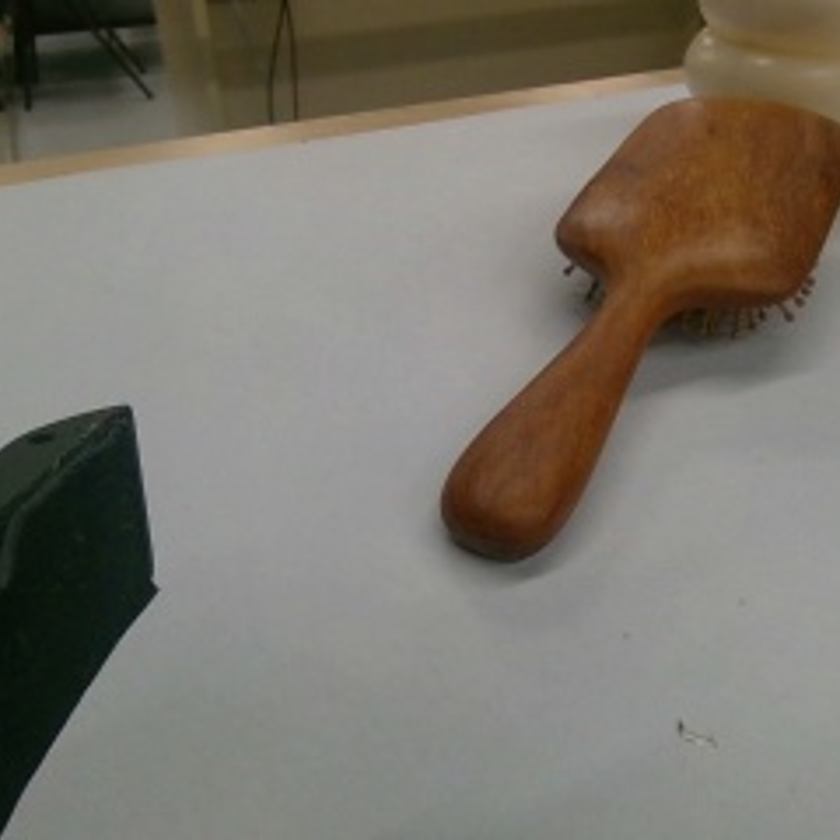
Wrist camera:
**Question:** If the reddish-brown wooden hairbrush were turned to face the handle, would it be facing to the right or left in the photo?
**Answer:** Left

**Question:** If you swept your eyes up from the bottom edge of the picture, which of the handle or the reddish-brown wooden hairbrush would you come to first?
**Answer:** The handle

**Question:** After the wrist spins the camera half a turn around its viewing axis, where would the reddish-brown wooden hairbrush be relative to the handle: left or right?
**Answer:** Left

